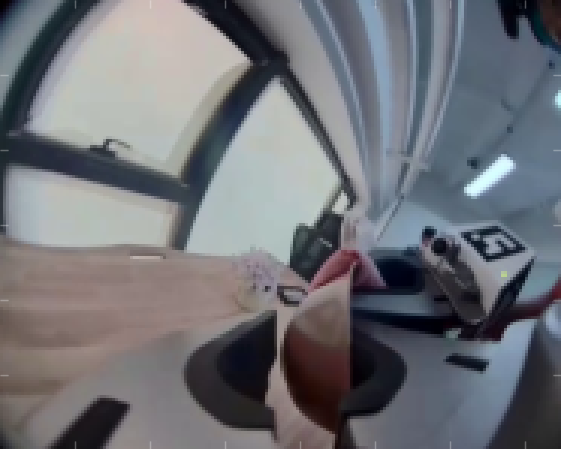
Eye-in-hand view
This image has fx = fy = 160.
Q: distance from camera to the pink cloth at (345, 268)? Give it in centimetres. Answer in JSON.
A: {"value_cm": 10.0}
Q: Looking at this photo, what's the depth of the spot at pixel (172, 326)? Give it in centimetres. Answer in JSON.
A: {"value_cm": 27.0}
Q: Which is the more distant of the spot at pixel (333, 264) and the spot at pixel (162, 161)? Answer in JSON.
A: {"value": "spot at pixel (162, 161)"}
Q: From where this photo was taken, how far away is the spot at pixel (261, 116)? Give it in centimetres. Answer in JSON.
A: {"value_cm": 85.2}
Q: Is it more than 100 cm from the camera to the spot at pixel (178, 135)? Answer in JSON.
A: {"value": false}
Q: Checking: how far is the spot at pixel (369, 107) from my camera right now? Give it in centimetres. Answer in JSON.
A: {"value_cm": 92.4}
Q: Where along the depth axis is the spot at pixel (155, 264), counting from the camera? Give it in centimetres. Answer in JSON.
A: {"value_cm": 41.0}
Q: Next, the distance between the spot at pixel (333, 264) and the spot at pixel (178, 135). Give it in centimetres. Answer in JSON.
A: {"value_cm": 85.5}
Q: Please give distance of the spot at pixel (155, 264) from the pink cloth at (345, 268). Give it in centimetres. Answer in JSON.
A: {"value_cm": 53.6}
